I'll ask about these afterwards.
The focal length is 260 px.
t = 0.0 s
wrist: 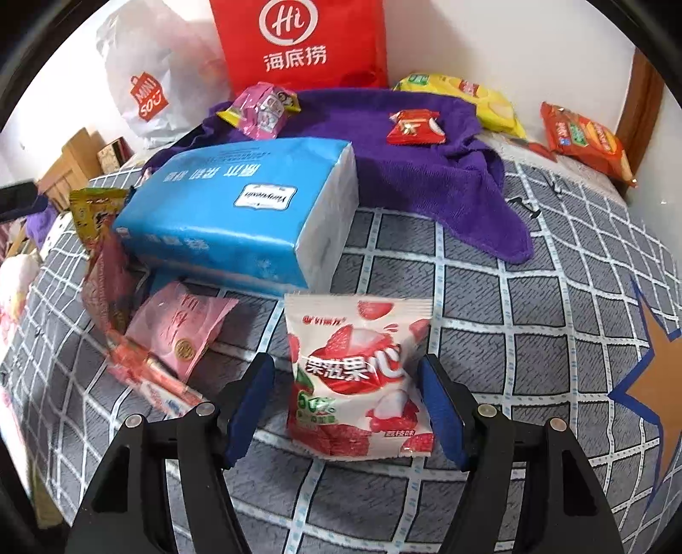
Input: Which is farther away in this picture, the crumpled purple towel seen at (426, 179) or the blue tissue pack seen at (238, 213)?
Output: The crumpled purple towel
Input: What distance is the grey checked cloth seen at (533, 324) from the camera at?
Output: 11.9 cm
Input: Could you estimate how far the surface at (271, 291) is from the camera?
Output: 13.4 cm
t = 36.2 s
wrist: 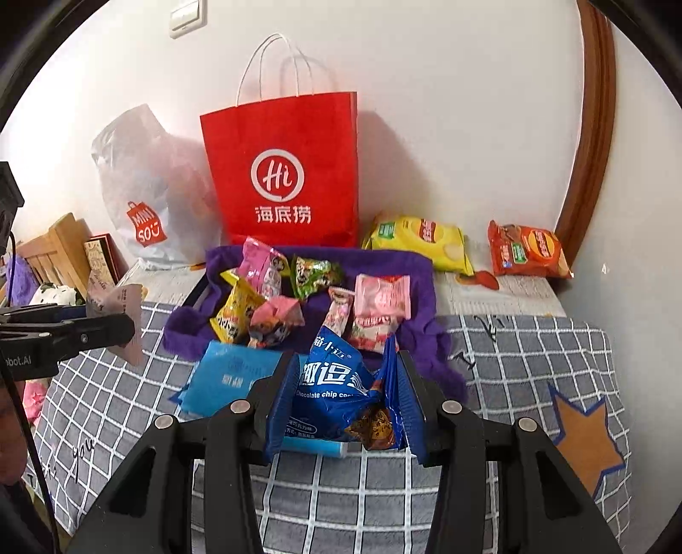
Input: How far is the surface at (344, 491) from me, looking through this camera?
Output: 18.6 cm
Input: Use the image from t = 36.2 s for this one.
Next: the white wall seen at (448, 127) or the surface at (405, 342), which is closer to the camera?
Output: The surface at (405, 342)
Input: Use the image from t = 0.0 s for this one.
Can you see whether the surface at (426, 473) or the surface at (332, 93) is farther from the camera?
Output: The surface at (332, 93)
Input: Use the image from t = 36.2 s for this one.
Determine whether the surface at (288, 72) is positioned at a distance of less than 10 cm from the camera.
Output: No
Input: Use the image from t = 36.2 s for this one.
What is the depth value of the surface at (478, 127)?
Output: 35.4 cm
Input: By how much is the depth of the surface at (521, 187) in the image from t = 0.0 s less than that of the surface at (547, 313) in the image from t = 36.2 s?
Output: 16.1 cm
